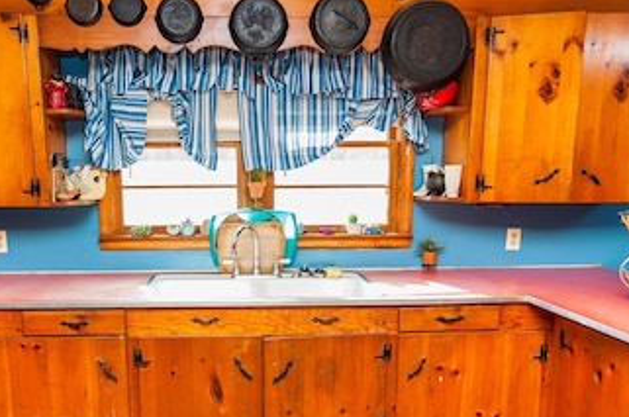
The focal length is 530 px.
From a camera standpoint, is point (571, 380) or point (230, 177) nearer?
point (571, 380)

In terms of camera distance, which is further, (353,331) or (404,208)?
(404,208)

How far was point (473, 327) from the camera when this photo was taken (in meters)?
2.28

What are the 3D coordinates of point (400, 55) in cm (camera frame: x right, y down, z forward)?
(36, -66, 250)

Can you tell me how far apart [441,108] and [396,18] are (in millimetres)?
457

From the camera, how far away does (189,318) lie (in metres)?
2.08

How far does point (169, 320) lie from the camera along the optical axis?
207 cm

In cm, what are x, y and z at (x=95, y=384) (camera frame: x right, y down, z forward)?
(-91, 73, 202)

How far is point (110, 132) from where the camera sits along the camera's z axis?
8.33 ft

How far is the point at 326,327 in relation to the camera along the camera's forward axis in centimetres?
218

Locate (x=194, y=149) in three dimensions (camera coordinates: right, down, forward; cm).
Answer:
(-61, -29, 262)

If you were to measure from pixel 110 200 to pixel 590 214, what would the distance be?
8.20 feet

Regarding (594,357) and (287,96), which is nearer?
(594,357)

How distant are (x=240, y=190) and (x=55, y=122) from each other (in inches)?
37.8

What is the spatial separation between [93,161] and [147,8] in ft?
2.53

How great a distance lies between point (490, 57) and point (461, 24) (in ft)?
0.65

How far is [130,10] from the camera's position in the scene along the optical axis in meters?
2.30

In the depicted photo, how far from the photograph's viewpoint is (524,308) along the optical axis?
2311 mm

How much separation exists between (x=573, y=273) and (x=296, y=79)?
1.70m

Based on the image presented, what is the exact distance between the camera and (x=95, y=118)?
251cm

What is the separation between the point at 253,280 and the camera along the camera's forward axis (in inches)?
102
